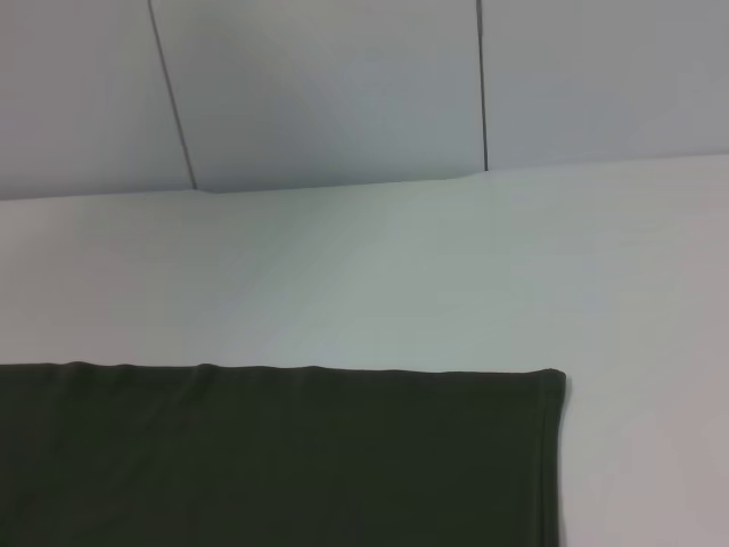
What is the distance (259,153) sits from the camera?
2.951 ft

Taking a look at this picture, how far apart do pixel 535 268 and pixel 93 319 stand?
0.399 meters

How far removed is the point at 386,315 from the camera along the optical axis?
567 millimetres

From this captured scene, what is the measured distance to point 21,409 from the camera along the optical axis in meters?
0.504

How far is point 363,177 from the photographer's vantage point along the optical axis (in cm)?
88.3

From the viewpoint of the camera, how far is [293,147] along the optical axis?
0.885 meters

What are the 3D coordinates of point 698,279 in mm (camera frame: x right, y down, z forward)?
(263, 3, 558)

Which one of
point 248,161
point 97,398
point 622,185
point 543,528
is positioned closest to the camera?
point 543,528

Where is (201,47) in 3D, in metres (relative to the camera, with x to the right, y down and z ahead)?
(-0.209, -0.281, 0.854)

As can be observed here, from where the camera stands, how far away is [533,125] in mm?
819

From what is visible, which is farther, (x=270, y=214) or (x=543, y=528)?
(x=270, y=214)

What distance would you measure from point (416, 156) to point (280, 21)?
0.225 metres

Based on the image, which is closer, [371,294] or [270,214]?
[371,294]

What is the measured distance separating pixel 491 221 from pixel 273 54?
1.115 ft

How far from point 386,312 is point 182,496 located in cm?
23.1

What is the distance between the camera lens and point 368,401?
0.458m

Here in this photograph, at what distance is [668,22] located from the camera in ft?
2.473

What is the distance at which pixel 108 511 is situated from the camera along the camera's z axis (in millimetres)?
393

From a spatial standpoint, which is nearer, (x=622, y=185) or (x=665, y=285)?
(x=665, y=285)

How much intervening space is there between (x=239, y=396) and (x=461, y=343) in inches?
6.50

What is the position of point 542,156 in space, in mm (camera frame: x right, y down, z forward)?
(208, -144, 838)

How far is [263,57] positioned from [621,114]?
42.7 centimetres

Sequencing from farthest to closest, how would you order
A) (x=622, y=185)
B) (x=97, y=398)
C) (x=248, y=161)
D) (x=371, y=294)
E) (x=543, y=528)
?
1. (x=248, y=161)
2. (x=622, y=185)
3. (x=371, y=294)
4. (x=97, y=398)
5. (x=543, y=528)
